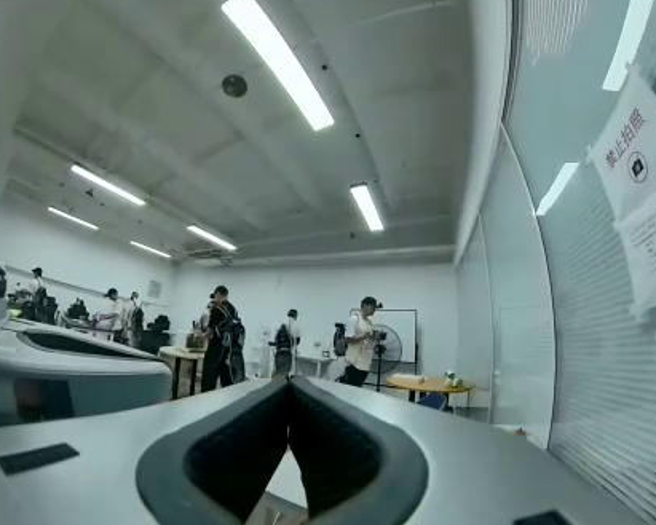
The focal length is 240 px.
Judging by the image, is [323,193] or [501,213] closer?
[501,213]

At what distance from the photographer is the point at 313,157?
3.52m

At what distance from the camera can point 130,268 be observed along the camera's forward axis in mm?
5414

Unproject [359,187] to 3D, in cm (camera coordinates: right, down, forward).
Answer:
(38.2, -86.7, 275.7)

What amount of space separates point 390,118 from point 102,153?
4.70 m

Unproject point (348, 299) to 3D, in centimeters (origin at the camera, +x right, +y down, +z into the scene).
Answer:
(42.6, 74.3, 490.0)

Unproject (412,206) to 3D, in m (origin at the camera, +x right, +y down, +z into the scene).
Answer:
(1.601, -1.038, 4.460)

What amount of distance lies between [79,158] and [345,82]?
473.3 cm

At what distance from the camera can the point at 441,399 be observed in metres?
1.63

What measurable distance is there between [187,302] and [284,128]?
5998 mm

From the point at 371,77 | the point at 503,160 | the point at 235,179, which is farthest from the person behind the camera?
the point at 235,179

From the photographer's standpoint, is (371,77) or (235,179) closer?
(371,77)

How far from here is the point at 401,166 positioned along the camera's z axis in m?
3.48

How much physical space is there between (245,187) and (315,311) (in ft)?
9.61

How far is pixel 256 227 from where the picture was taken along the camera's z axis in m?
5.69

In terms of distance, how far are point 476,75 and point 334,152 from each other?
2293 mm

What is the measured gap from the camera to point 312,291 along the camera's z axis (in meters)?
5.29

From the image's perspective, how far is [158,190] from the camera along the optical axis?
417.6 cm

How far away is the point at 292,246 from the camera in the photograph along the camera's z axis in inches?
224.85

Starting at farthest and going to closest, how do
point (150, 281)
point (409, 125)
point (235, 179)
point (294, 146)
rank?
1. point (150, 281)
2. point (235, 179)
3. point (294, 146)
4. point (409, 125)

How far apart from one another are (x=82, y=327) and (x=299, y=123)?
467.3cm

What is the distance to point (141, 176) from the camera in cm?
366.7

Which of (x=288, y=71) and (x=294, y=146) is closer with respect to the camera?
(x=288, y=71)
